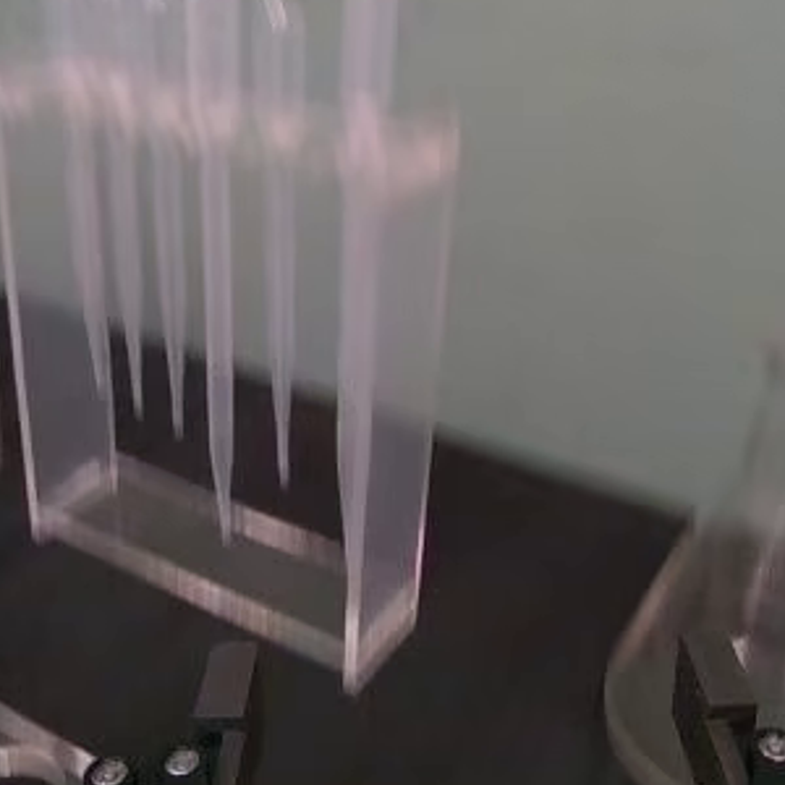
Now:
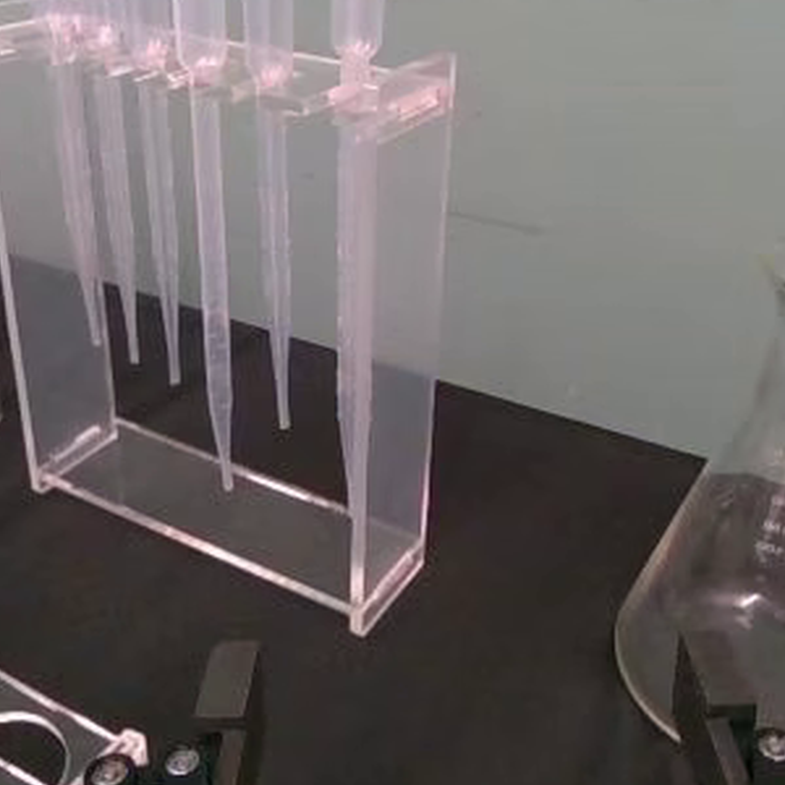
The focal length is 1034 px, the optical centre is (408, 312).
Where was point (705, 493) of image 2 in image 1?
[695, 543]
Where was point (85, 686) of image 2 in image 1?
[82, 726]
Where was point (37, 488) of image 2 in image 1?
[37, 523]
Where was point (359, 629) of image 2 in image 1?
[353, 672]
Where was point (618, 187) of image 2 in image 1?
[615, 236]
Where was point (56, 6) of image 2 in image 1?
[71, 53]
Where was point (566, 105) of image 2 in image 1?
[564, 156]
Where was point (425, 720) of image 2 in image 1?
[416, 765]
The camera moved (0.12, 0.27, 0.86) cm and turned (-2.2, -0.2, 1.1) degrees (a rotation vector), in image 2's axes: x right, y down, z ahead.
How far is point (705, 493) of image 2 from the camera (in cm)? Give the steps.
Same point in image 1: (695, 543)
Lens distortion: small
Corrected for the turn = (695, 543) rotated by (2.2, 0.2, -1.1) degrees = (701, 496)
Disparity in x = 701 - 705 = -4 px, too small to triangulate
Depth ~ 30.6 cm
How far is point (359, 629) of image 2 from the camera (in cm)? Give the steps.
Same point in image 1: (353, 672)
Lens distortion: small
Corrected for the turn = (353, 672) rotated by (2.2, 0.2, -1.1) degrees = (364, 629)
Disparity in x = 364 - 359 = 5 px, too small to triangulate
Depth ~ 35.0 cm
